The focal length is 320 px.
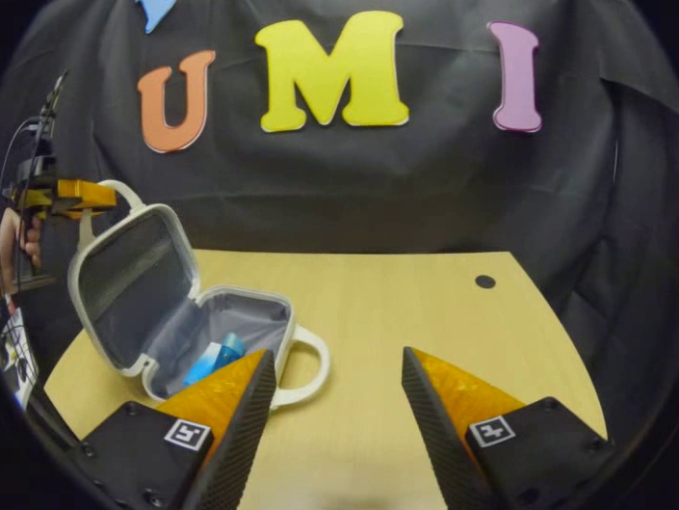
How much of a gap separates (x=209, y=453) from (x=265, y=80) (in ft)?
2.85

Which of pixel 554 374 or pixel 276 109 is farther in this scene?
pixel 276 109

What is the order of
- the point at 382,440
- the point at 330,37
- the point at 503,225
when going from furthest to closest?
1. the point at 503,225
2. the point at 330,37
3. the point at 382,440

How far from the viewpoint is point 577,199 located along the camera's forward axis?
740mm

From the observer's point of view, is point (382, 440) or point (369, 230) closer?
point (382, 440)

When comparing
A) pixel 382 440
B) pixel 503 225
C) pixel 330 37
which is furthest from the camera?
pixel 503 225

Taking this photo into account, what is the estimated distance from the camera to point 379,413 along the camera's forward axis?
432 millimetres

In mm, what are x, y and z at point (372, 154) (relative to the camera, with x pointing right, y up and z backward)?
(84, 288, -763)

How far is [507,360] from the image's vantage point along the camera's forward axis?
0.50 metres

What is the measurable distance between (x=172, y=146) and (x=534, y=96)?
104.2 cm

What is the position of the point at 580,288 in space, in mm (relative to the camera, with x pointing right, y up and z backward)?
(901, -144, -928)

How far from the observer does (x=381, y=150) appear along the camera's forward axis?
0.76 m

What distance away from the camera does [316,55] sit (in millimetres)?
644

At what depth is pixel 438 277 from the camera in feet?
2.54

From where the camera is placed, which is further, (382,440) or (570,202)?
(570,202)

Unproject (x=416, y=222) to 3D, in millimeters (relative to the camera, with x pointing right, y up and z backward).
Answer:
(211, 102, -843)

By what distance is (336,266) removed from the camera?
843 millimetres

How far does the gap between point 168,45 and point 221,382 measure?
1.05m

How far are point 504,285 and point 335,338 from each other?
17.59 inches

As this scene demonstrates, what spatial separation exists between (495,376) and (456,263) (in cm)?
41.6

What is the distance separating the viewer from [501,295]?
2.238 ft

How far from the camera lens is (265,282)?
784mm

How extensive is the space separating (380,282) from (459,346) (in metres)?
0.28
